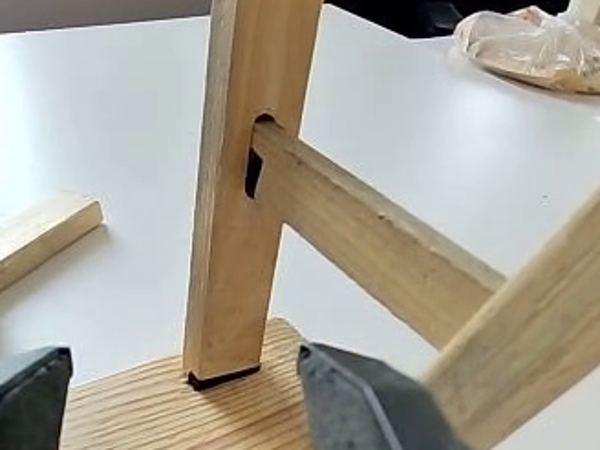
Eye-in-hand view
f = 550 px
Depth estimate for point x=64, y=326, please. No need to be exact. 11in, roughly.
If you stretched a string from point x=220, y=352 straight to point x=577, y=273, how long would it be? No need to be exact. Somewhere around 6in.
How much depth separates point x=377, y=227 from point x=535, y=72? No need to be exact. The gap is 20in.
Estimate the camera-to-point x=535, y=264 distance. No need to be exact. It's 5in away.
